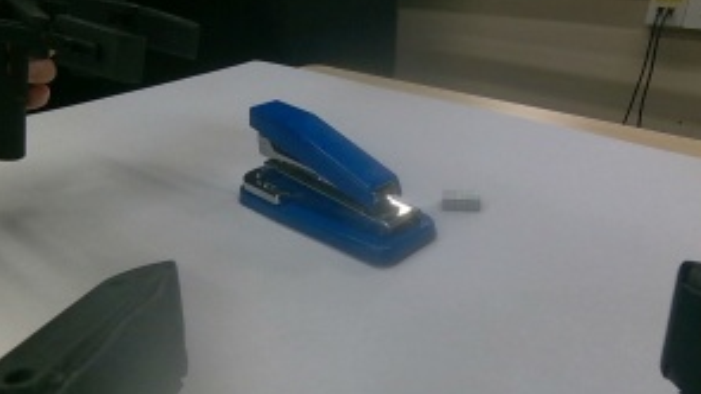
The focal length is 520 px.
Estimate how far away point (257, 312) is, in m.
0.24
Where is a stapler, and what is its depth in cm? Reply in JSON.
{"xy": [321, 186], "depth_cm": 30.4}
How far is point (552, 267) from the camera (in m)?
0.27
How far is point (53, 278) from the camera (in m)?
0.27
